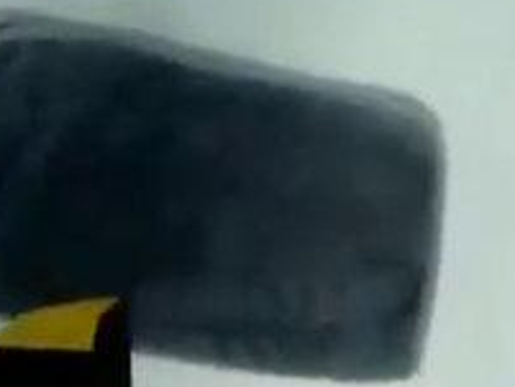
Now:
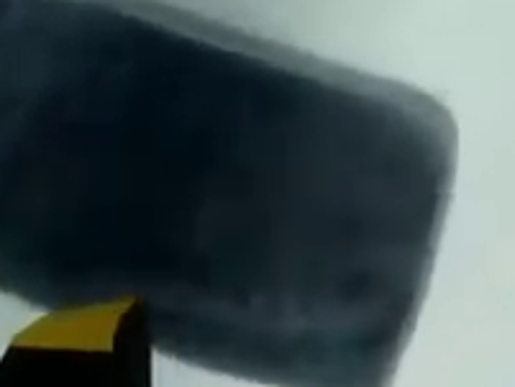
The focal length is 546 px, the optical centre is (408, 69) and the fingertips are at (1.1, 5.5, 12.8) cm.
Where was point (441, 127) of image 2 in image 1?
[428, 126]
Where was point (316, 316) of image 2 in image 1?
[340, 306]
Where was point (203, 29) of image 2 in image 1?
[198, 56]
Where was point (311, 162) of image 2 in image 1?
[317, 166]
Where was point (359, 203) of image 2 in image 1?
[364, 201]
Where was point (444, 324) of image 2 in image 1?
[456, 299]
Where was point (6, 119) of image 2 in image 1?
[26, 157]
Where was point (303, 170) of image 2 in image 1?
[311, 174]
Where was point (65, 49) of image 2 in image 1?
[75, 87]
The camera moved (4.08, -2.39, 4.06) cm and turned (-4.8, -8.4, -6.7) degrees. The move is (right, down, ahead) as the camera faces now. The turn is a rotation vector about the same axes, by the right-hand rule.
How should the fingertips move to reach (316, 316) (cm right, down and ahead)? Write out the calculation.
Same point in image 1: (340, 306)
Lens distortion: significant, but it mostly cancels in the depth
With the camera's turn undone = (340, 306) rotated by (4.8, 8.4, 6.7) degrees = (398, 247)
Shift in x = 398 − 316 = 82 px
Pixels from centre = 398 − 408 = -10 px
Depth = (focal length × move right − pixels from centre × move ahead) ÷ shift = (546 × 4.08 − (-10) × 4.06) ÷ 82 = (2227.68 − (-40.6)) ÷ 82 = 2268.28 ÷ 82 = 27.7 cm
Right of the camera ≈ -5.1 cm
Down from the camera ≈ 13.7 cm
From the fingertips = (right, down, depth) − fingertips = (-5.1, 13.7, 27.7) − (1.1, 5.5, 12.8) = (-6.2, 8.2, 14.9) cm
Between the fingers? no
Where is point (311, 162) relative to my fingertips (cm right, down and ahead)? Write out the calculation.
Same point in image 1: (317, 166)
Lens distortion: small
With the camera's turn undone = (317, 166) rotated by (4.8, 8.4, 6.7) degrees = (391, 112)
Shift in x = 391 − 311 = 80 px
Pixels from centre = 391 − 408 = -17 px
Depth = (focal length × move right − pixels from centre × move ahead) ÷ shift = (546 × 4.08 − (-17) × 4.06) ÷ 80 = (2227.68 − (-69.02)) ÷ 80 = 2296.7 ÷ 80 = 28.7 cm
Right of the camera ≈ -5.2 cm
Down from the camera ≈ 5.1 cm
From the fingertips = (right, down, depth) − fingertips = (-5.2, 5.1, 28.7) − (1.1, 5.5, 12.8) = (-6.3, -0.4, 15.9) cm
Between the fingers? no
